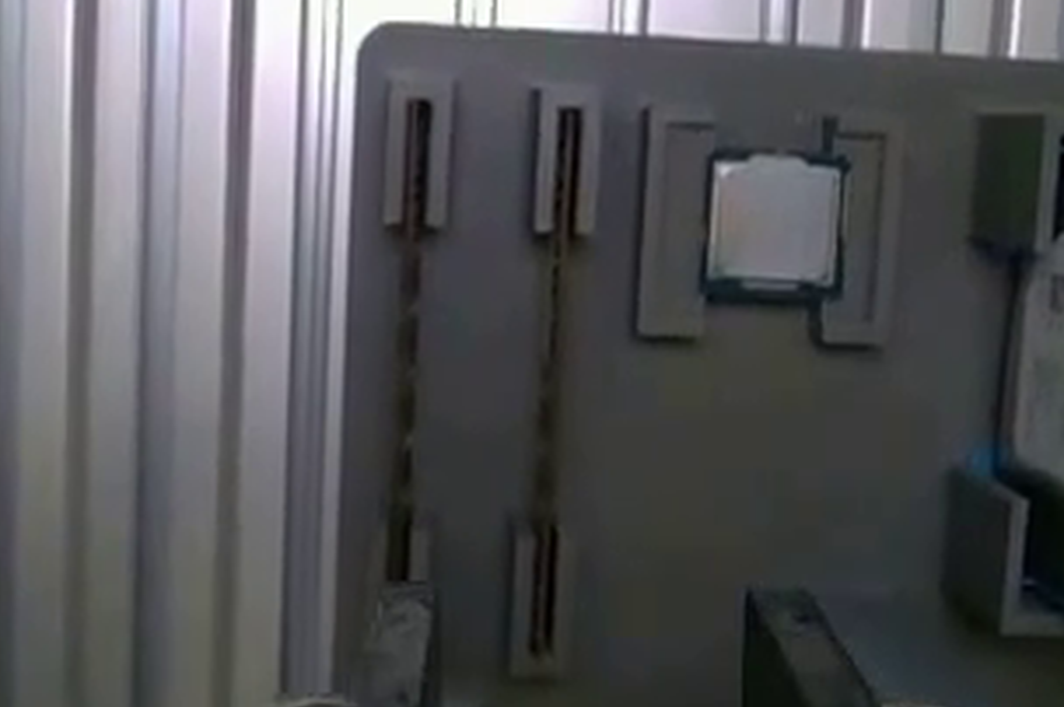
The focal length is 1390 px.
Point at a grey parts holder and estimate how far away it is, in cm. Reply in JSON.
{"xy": [705, 439], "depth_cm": 35.6}
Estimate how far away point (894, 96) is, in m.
0.350
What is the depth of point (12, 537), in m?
0.359
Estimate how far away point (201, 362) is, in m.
0.356
